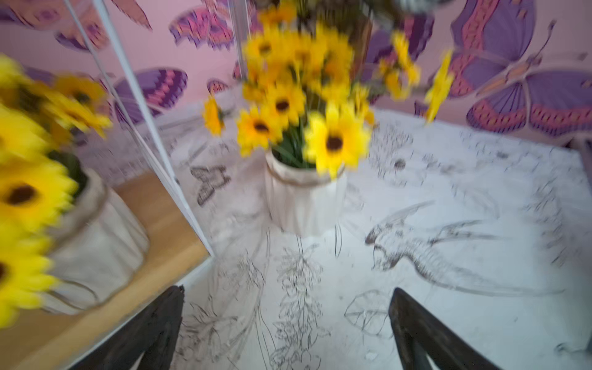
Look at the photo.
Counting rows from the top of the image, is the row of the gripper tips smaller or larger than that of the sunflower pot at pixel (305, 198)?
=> larger
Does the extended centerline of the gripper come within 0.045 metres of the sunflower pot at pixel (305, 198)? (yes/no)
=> yes
